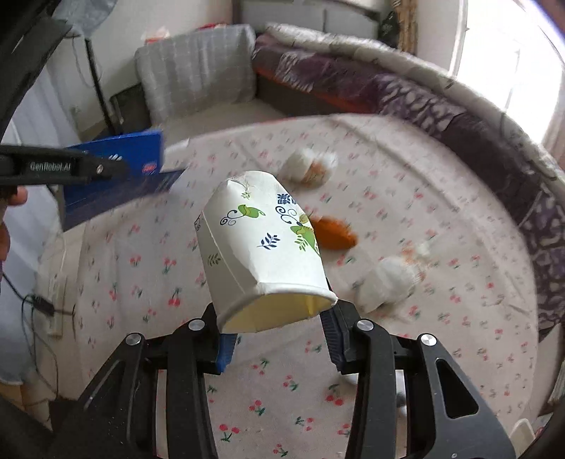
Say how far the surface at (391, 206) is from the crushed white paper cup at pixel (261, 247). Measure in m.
Roughly 0.212 metres.
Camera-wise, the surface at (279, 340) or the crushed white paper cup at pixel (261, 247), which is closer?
It looks like the crushed white paper cup at pixel (261, 247) is nearer.
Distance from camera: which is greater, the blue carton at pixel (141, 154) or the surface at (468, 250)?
The surface at (468, 250) is further away.
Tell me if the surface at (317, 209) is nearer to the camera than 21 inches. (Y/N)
Y
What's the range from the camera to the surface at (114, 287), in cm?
Estimated at 16.4 centimetres.
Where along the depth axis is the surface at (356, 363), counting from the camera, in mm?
64 millimetres or so.
